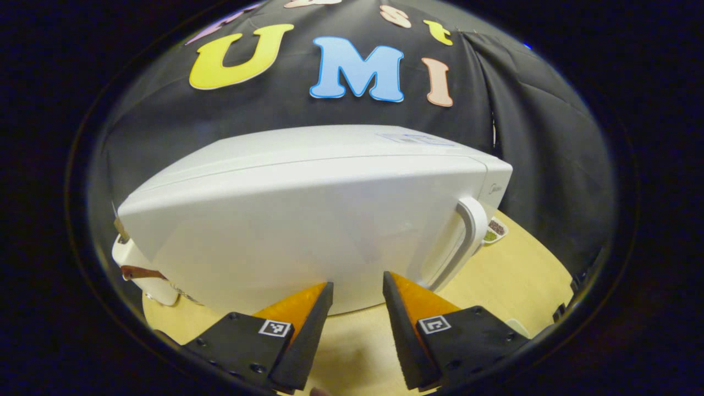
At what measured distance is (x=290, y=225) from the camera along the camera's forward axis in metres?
0.10

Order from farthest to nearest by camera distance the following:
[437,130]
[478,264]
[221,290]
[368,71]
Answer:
[437,130] → [368,71] → [478,264] → [221,290]

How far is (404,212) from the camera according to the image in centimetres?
12.3

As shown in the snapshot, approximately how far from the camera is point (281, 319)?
75 mm

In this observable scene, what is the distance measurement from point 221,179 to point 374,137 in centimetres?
16.9

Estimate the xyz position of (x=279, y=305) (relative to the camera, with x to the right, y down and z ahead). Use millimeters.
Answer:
(-49, 79, 91)

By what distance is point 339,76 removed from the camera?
45.5 cm

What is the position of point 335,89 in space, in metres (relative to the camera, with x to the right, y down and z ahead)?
(-0.054, -0.435, 0.484)

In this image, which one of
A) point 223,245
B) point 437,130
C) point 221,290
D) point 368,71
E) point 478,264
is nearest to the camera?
point 223,245

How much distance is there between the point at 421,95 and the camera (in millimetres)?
585

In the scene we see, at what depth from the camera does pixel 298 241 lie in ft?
0.35

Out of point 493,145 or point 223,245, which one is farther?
point 493,145

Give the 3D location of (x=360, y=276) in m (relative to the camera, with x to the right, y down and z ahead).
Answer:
(0.009, 0.083, 0.157)

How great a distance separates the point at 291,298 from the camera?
0.10 meters

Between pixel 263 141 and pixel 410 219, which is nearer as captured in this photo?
pixel 410 219

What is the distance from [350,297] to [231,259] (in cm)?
14.7

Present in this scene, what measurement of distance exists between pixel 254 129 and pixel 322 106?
238mm

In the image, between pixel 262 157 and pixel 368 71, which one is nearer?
pixel 262 157

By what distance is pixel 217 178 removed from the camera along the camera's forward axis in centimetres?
8.4

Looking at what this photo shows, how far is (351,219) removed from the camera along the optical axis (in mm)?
110

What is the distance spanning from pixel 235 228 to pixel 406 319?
11.6 centimetres

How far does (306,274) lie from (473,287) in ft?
1.20

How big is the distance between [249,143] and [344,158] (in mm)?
157
